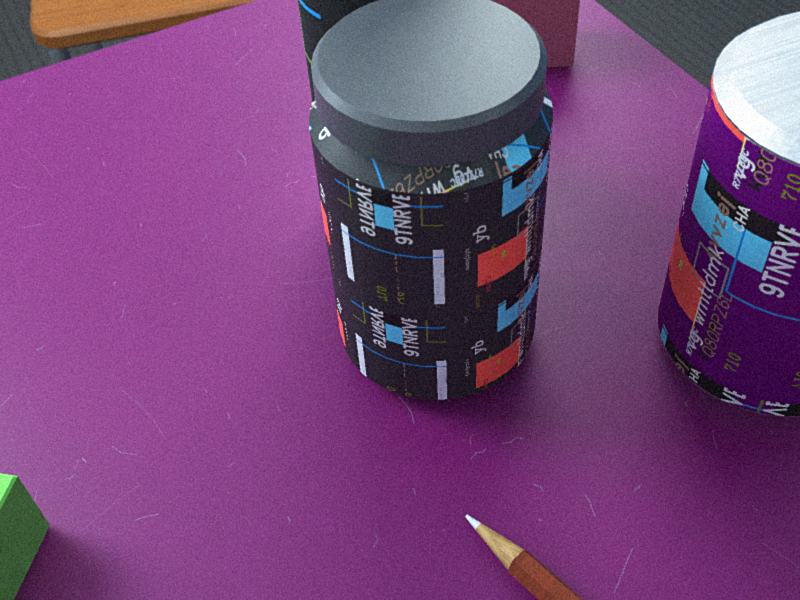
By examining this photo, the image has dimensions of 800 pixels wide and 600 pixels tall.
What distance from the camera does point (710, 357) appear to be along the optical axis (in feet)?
1.01

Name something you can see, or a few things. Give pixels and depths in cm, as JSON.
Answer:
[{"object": "jar", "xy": [433, 189], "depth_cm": 25.2}]

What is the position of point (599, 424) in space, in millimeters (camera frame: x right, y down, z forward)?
(66, 41, 319)

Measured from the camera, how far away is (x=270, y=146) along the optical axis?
0.42 metres

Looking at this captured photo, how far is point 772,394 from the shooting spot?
0.998 ft

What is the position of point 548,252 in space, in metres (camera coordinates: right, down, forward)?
(0.057, -0.018, 0.372)

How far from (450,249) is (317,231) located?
128 mm

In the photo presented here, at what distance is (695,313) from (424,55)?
121mm

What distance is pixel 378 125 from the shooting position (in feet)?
0.80

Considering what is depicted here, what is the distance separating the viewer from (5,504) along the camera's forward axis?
0.28 meters

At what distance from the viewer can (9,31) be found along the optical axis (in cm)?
223.5

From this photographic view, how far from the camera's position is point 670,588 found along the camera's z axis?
0.28 m

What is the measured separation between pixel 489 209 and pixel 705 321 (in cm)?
8.8

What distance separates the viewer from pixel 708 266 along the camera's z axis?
0.945ft

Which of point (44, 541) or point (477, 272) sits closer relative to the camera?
point (477, 272)

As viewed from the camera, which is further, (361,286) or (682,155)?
(682,155)

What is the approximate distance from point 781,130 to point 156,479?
0.21 m

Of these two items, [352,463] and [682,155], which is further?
[682,155]
